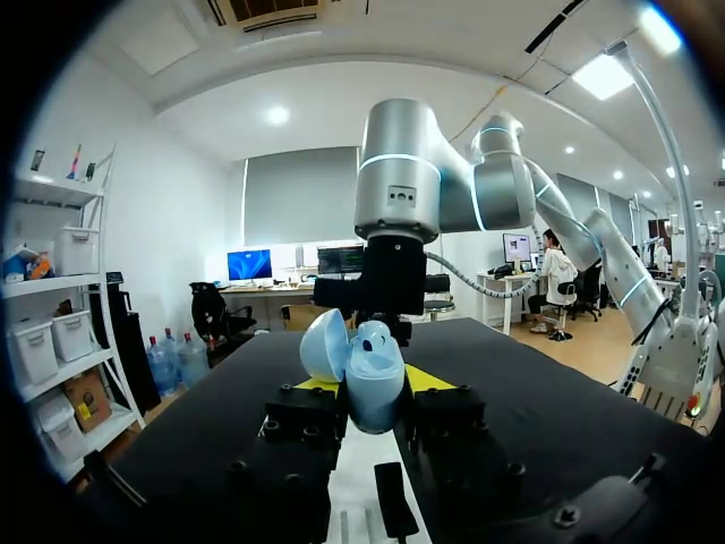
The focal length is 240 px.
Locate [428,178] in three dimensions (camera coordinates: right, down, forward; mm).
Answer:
(57, -103, 231)

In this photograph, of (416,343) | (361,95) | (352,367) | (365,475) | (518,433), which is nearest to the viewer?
(352,367)

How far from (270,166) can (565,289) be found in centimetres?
376.2

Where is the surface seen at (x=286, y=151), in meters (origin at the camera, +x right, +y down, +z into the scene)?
(-1.146, -1.634, 2.657)

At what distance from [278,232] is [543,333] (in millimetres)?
3383

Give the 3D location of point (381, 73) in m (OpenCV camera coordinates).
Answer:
(0.060, -1.687, 1.445)

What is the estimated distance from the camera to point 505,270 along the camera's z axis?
2.25 m

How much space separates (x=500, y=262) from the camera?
108.32 inches

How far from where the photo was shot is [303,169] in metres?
2.71

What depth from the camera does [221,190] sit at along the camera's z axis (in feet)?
8.23

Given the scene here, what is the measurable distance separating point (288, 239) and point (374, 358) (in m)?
2.85

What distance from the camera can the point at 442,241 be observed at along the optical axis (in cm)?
278.8

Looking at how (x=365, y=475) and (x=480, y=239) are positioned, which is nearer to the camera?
(x=365, y=475)

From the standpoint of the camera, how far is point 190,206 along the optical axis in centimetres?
196.4

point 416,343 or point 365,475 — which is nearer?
point 365,475

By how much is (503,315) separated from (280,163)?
3485 millimetres

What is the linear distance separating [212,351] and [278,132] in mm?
2427

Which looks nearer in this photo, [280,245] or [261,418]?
[261,418]

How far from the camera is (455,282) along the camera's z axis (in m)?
2.85

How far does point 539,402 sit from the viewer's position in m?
0.23

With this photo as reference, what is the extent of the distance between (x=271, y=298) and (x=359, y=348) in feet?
9.04

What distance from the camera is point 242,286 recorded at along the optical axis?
2.40 m

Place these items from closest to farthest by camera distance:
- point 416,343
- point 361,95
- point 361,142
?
point 416,343 → point 361,95 → point 361,142
